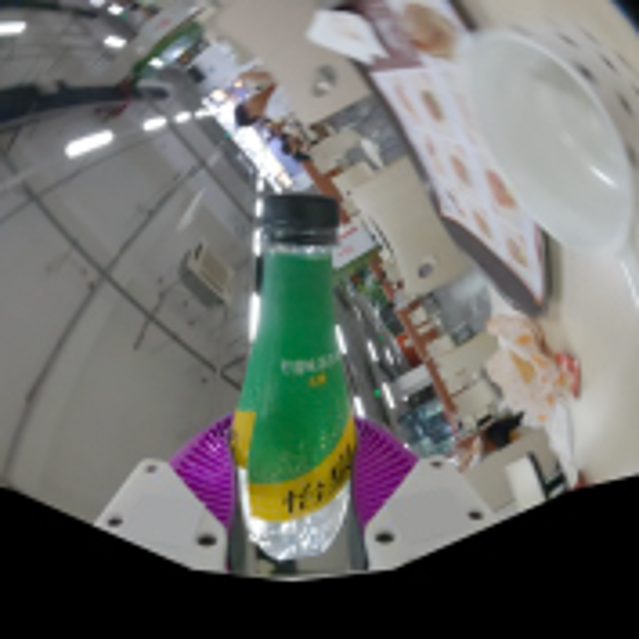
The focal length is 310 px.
[request] Does the point at (196, 128) appear closer to the camera than the point at (315, 413) in this picture? Write 1 for yes and 0 for no.
[reply] 0
[request] Does the point at (110, 203) appear closer to the camera than the point at (106, 388) in this picture? Write 1 for yes and 0 for no.
[reply] 0
[request] Does the point at (326, 37) appear closer to the camera than the point at (467, 402) in this picture? Write 1 for yes and 0 for no.
[reply] 1
